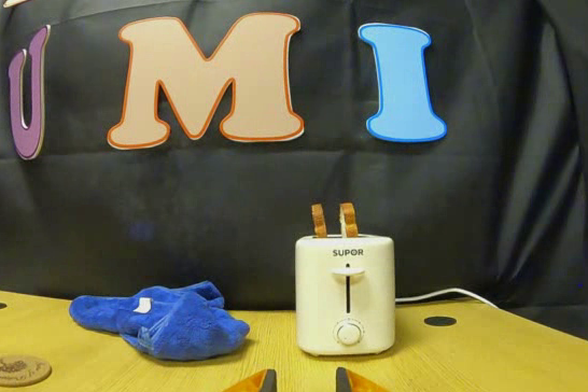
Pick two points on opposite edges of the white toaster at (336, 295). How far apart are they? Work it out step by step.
Actual size ≈ 13.0 cm
Edge pixels: (295, 295), (394, 295)
Size in pixels = 394 − 295 = 99 px
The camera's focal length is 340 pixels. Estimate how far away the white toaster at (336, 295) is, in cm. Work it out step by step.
Depth = focal length × actual size / size in pixels = 340 × 13.0 / 99 = 44.6 cm
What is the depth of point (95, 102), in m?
0.57
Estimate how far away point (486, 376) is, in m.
0.32
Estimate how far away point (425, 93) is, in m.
0.64
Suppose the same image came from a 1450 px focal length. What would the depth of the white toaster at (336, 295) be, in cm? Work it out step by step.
Depth = focal length × actual size / size in pixels = 1450 × 13.0 / 99 = 190.4 cm
